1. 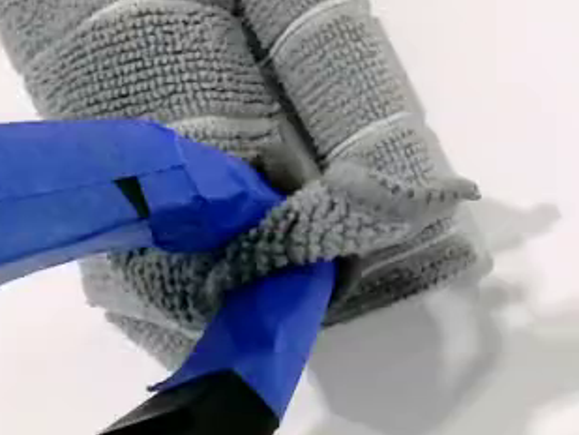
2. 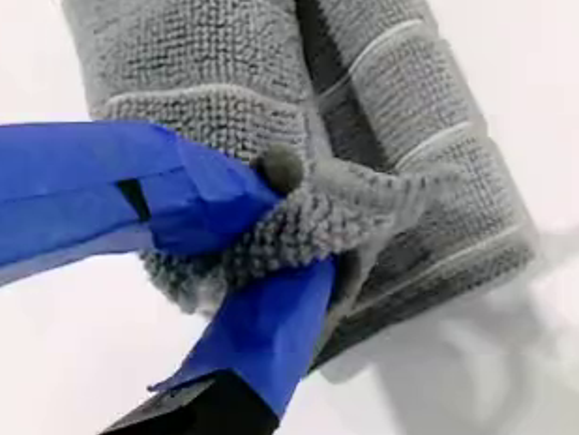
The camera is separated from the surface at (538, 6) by 16.5 cm.
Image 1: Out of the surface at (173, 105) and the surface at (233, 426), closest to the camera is the surface at (233, 426).
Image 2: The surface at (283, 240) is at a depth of 13.0 cm.
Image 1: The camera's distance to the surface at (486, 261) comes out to 15.5 cm.
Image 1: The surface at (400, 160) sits 15.2 cm from the camera.
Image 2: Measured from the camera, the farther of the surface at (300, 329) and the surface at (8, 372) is the surface at (8, 372).
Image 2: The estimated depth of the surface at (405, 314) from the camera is 17.4 cm.
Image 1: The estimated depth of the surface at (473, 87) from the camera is 15.2 cm.
